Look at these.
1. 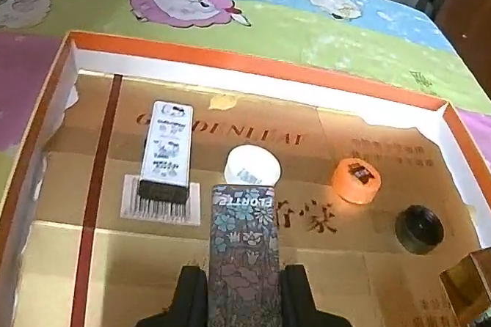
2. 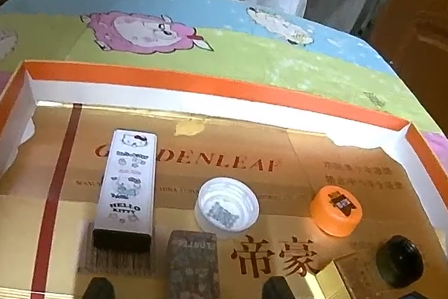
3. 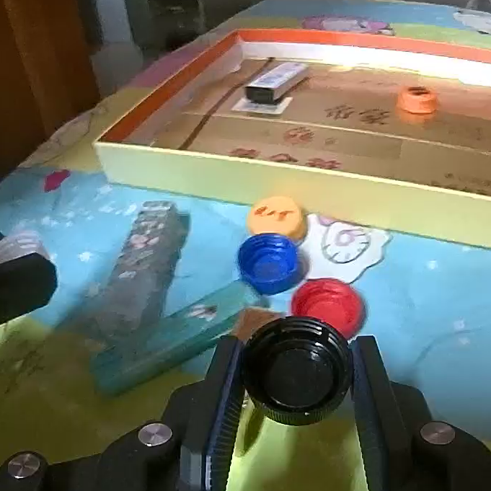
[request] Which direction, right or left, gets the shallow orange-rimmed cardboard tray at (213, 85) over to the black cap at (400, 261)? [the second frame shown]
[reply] Right.
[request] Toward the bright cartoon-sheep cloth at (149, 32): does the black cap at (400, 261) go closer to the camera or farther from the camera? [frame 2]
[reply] Farther.
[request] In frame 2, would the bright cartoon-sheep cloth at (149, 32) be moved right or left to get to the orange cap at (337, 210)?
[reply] Right.
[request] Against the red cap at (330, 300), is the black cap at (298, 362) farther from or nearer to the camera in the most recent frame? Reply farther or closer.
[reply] Closer.
